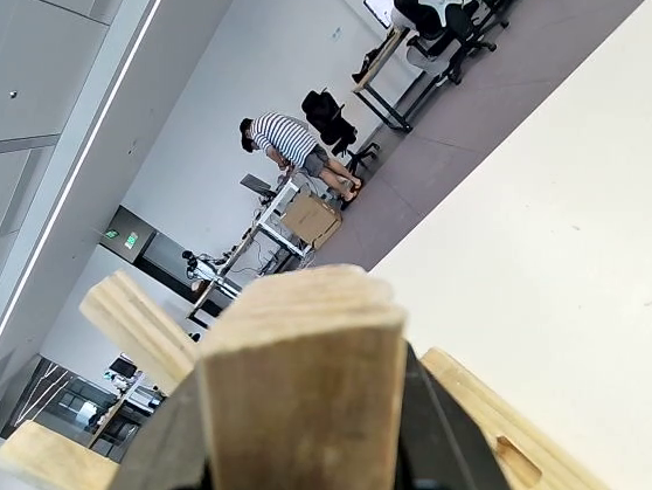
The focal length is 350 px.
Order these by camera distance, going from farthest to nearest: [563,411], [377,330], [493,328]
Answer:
[493,328], [563,411], [377,330]

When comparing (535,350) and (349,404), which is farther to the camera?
(535,350)

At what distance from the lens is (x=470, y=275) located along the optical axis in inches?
13.08

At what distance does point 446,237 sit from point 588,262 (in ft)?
0.538

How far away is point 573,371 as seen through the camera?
0.204m

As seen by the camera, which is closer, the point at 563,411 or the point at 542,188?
the point at 563,411

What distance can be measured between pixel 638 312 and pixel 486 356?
96 mm

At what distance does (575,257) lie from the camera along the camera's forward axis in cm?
25.1

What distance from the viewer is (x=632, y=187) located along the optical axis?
24.6cm

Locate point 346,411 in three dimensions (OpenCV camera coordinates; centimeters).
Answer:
(0.3, 2.6, 5.2)

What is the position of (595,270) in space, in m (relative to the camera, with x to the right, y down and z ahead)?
(0.175, 0.017, 0.232)

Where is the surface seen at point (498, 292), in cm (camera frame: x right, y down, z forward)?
(14.2, 4.0, 29.1)

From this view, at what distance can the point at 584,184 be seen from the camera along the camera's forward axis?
0.926 ft

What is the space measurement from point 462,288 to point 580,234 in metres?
0.102

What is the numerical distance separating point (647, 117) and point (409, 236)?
0.824 feet

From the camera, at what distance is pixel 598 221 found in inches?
9.90

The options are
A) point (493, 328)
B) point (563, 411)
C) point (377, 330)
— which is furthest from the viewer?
point (493, 328)

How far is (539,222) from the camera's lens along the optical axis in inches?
11.69

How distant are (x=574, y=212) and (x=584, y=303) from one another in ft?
0.268

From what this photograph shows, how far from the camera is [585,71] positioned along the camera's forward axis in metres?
0.371

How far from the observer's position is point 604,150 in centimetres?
28.6

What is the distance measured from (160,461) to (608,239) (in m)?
0.284

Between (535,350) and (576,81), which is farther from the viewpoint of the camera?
(576,81)
